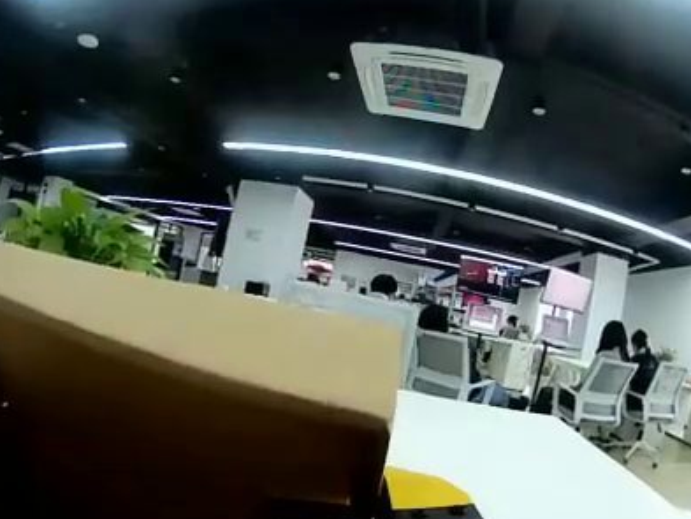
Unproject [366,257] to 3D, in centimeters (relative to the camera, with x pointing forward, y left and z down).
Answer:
(493.0, -28.2, -2.4)

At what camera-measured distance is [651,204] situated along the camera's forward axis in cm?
310.5

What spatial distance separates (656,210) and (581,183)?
1160 millimetres

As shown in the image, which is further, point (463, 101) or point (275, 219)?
point (275, 219)

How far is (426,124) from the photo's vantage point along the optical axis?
3.12 m

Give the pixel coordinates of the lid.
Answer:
[178,380]

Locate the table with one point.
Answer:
(556, 504)

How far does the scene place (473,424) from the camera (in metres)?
0.75

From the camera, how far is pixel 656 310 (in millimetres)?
3808

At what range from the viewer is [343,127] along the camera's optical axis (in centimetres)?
347.9

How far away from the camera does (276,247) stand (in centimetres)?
559.0

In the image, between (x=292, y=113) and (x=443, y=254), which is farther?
(x=443, y=254)

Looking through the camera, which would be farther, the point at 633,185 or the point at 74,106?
the point at 74,106

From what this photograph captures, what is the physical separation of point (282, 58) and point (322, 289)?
218.7cm

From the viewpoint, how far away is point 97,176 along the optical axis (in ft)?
16.02

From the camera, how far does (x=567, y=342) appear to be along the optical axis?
3.26 metres

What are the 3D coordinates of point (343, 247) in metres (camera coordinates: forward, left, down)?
(5.017, 0.022, -0.167)

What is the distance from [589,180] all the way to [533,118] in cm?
118.5

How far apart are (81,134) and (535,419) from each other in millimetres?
5768
